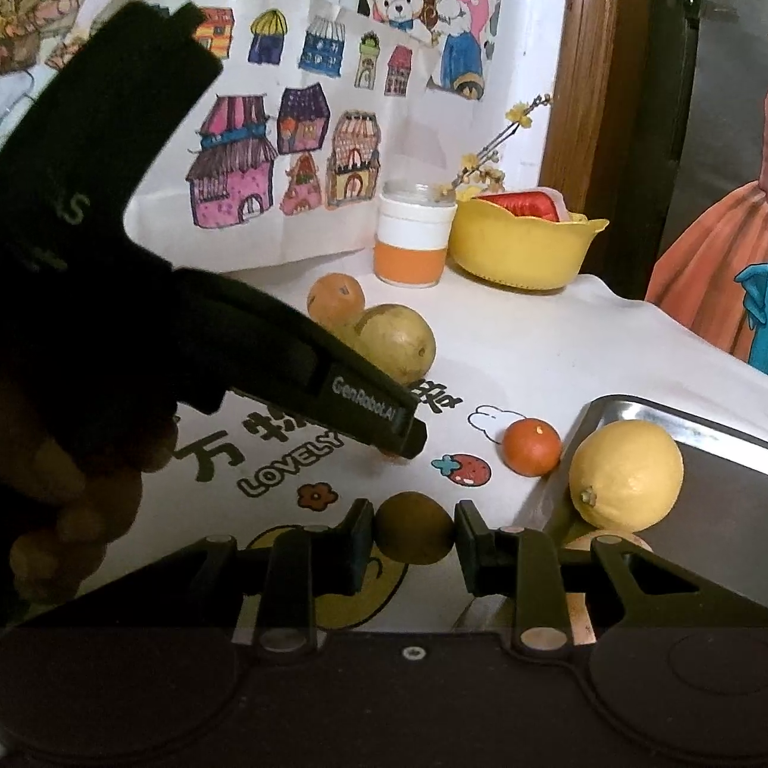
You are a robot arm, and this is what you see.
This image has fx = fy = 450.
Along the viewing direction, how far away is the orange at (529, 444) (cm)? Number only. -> 22.7
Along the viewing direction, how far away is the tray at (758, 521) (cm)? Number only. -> 20.4
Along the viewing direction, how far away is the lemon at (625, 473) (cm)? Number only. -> 17.8
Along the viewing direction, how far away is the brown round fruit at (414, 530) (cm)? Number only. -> 13.2
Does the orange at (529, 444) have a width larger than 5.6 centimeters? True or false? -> False.
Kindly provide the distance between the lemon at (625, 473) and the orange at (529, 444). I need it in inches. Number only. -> 2.3
